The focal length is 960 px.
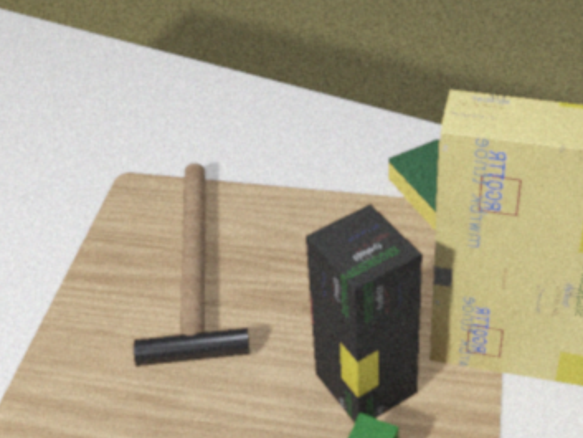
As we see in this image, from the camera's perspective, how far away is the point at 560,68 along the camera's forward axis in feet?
8.133

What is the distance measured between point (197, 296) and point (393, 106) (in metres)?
1.506

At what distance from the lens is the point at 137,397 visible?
3.064 feet

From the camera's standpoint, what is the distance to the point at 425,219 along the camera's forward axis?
1074 millimetres

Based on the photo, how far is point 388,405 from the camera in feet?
2.943

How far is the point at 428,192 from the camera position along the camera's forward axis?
3.481ft

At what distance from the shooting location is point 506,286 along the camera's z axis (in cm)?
84.1

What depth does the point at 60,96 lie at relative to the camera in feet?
4.240

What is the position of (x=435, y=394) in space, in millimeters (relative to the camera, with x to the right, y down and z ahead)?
(135, 163, 913)

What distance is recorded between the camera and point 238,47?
263.9cm

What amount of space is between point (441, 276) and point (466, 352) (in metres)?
0.103

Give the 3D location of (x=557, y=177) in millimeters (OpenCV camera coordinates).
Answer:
(208, -32, 741)

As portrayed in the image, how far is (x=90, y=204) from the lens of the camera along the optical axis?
1.135 m

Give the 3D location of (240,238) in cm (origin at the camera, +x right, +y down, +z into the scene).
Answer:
(-5.6, 2.1, 107.6)
